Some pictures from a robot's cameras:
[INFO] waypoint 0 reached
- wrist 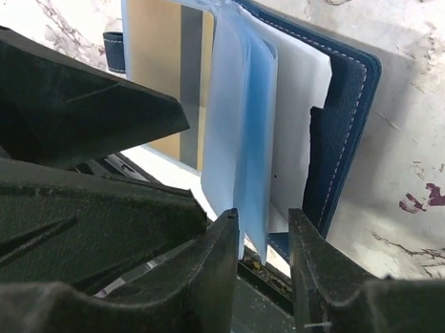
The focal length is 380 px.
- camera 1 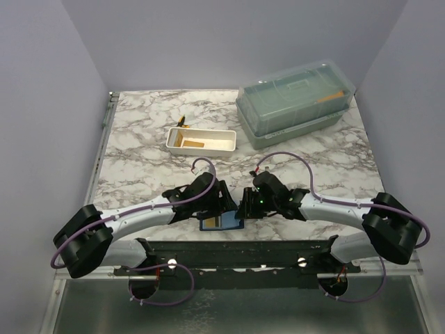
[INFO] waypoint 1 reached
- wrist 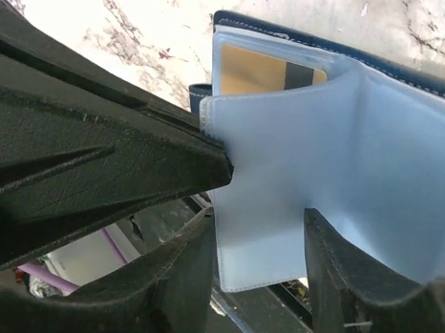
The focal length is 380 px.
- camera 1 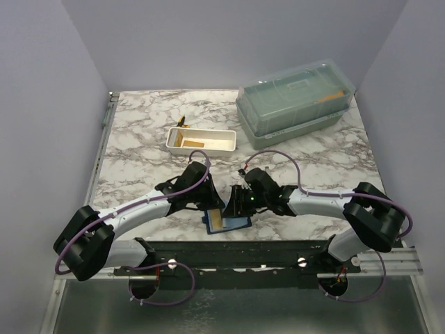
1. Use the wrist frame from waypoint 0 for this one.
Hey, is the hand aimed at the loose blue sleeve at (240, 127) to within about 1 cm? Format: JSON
{"answer": false}
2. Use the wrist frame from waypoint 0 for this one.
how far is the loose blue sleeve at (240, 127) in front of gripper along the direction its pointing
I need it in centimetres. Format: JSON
{"answer_cm": 2.8}
